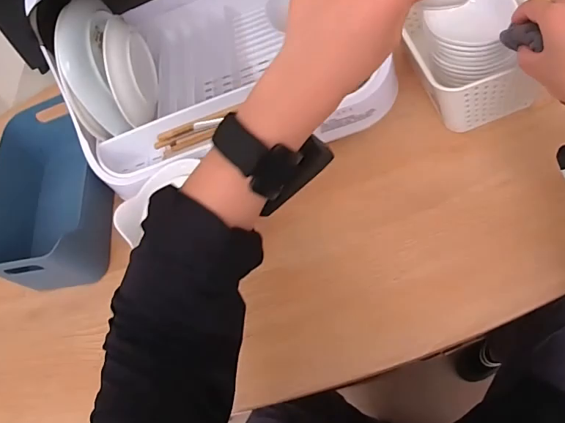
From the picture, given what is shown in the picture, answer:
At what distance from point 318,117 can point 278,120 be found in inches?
1.06

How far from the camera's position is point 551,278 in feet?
1.15

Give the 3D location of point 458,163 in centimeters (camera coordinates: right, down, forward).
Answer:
(17.9, -4.6, 43.3)

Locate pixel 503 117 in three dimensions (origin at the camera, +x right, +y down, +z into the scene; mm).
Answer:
(234, -97, 432)

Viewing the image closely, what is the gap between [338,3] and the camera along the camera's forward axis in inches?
9.74

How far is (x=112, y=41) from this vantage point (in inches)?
17.72

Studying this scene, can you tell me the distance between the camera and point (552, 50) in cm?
26.4

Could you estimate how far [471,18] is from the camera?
401 mm

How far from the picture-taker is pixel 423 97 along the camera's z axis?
18.73 inches

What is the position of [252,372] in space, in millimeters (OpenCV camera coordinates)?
(-33, 152, 406)

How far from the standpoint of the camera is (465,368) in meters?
1.04

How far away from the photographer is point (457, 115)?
42.2 centimetres

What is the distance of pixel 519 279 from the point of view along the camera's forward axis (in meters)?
0.36
